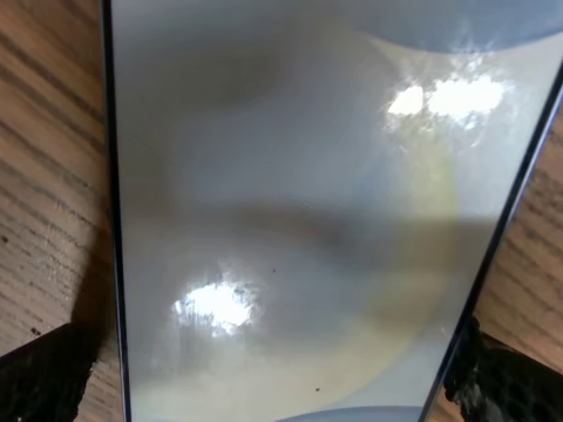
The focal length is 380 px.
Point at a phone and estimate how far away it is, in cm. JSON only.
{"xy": [329, 123], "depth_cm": 7.2}
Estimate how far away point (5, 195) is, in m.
0.081
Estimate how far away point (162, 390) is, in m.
0.099
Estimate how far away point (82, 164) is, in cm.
7.8
